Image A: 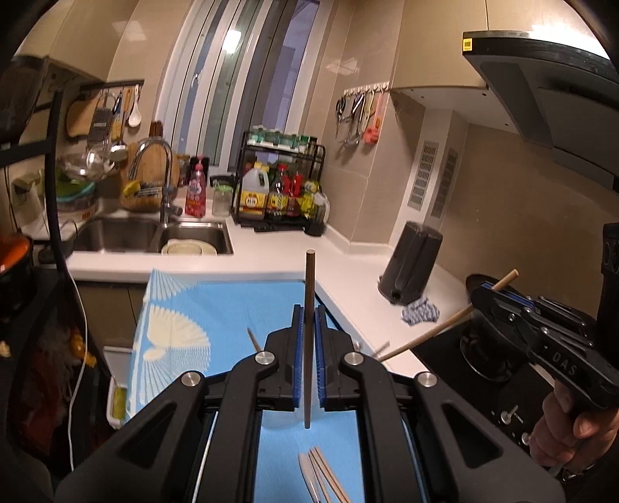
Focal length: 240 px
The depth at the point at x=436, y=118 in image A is 768 mm.
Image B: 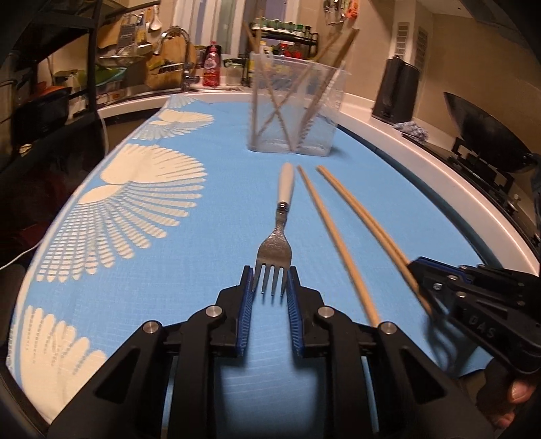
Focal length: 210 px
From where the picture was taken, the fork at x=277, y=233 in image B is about 163 mm away.
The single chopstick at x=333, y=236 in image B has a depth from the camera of 169 mm.
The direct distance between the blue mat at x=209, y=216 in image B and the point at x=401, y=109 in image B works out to 687 mm.
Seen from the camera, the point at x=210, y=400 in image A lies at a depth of 63 mm.
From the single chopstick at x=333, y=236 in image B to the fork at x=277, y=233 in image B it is 48 mm.
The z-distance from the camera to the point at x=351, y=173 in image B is 294 mm.
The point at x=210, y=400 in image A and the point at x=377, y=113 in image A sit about 965 mm from each other.
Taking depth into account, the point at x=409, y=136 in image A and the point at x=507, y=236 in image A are 563 mm apart.
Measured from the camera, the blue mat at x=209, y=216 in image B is 181 mm away.
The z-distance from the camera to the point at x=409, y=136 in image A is 836 mm.
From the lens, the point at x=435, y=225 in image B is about 212 mm away.
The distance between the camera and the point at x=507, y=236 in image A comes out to 666 mm.
